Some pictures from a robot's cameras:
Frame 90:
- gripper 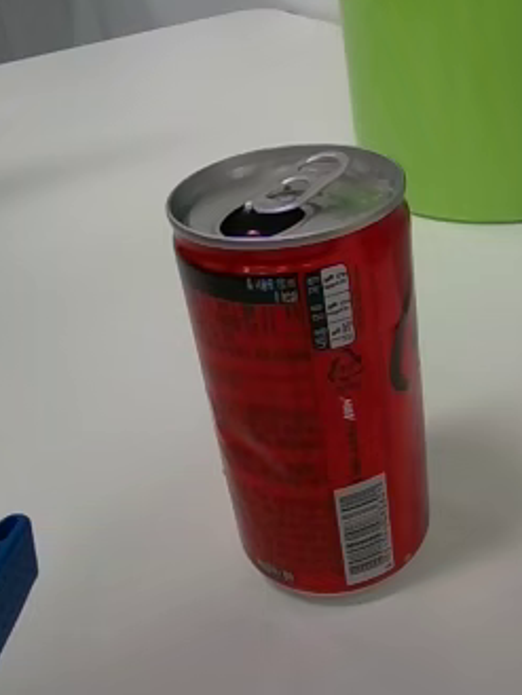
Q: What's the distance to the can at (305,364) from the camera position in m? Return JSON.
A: {"answer_m": 0.172}
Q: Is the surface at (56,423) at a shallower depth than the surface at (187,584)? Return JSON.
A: {"answer": false}
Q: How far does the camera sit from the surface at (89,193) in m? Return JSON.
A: {"answer_m": 0.486}
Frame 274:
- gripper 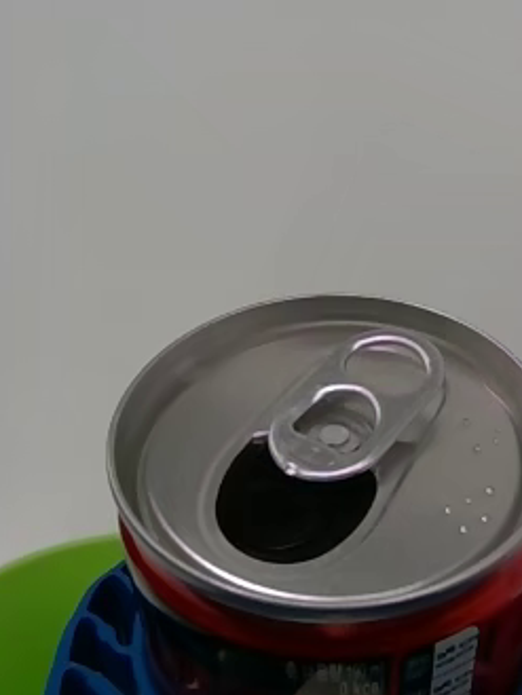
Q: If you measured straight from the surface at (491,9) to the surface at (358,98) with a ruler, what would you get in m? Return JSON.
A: {"answer_m": 0.086}
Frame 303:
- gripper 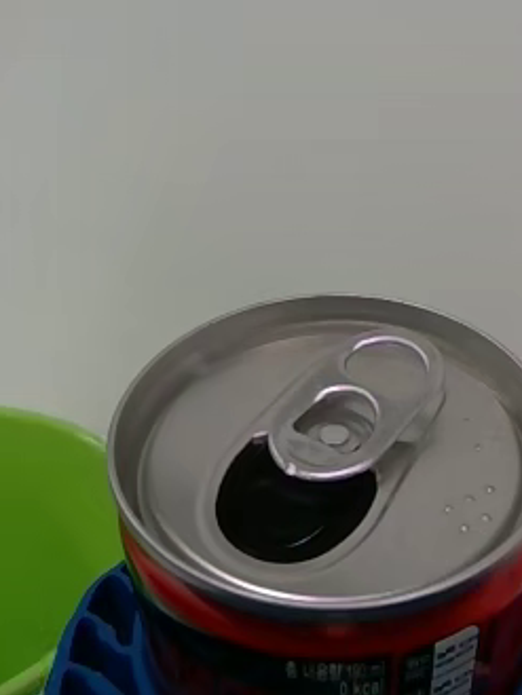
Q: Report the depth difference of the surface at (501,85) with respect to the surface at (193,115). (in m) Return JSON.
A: {"answer_m": -0.083}
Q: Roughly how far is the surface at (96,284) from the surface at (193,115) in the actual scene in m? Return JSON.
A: {"answer_m": 0.107}
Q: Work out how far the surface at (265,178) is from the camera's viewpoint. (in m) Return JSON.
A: {"answer_m": 0.321}
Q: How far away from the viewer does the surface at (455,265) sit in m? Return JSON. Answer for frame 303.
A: {"answer_m": 0.277}
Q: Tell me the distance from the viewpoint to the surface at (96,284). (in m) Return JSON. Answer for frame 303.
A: {"answer_m": 0.406}
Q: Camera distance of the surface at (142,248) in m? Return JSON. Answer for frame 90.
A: {"answer_m": 0.412}
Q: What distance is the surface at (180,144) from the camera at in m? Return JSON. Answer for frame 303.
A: {"answer_m": 0.346}
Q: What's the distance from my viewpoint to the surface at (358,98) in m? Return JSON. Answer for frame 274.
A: {"answer_m": 0.428}
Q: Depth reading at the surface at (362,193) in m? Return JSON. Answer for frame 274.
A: {"answer_m": 0.436}
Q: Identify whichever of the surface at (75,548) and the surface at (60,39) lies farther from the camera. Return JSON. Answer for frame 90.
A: {"answer": "surface at (60,39)"}
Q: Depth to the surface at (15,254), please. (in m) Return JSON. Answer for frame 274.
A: {"answer_m": 0.691}
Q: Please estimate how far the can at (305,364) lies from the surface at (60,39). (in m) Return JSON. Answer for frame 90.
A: {"answer_m": 1.736}
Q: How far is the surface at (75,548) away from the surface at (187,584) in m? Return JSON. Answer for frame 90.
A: {"answer_m": 0.039}
